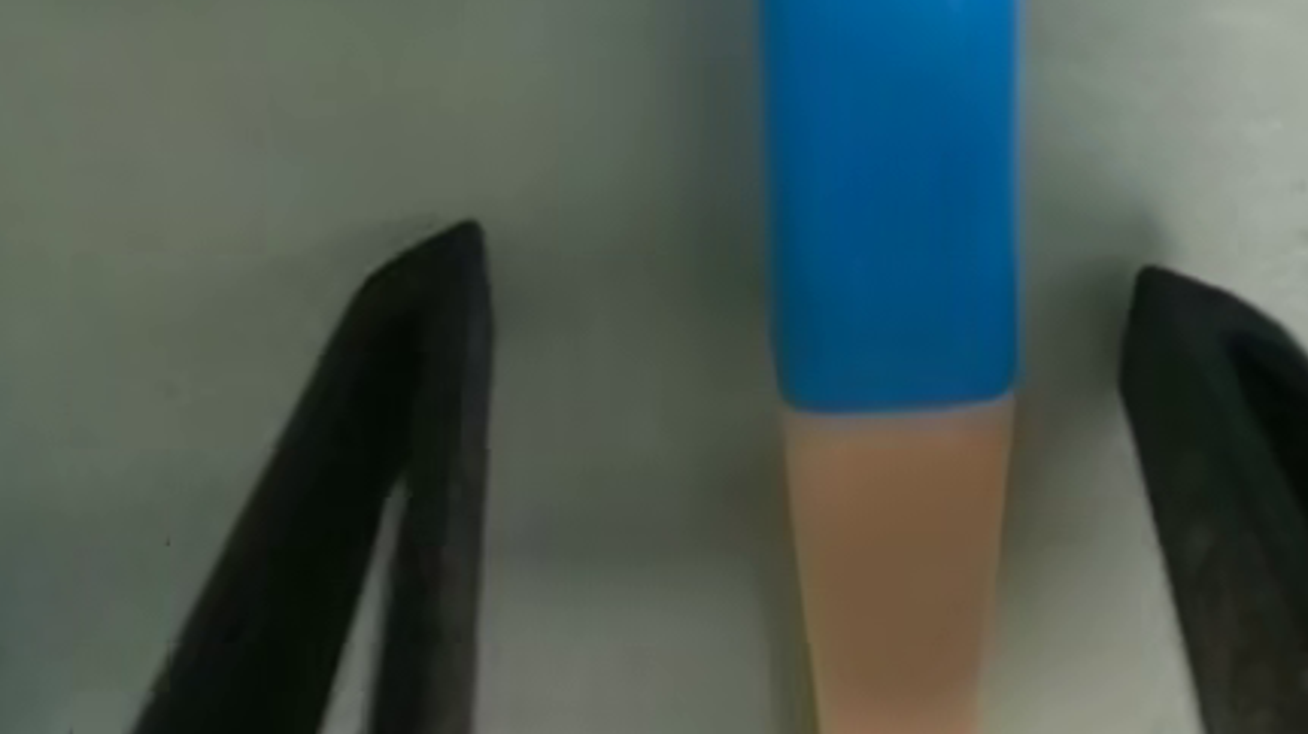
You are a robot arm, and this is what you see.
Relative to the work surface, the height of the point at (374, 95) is 0.0 centimetres.
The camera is 11.9 centimetres above the work surface.
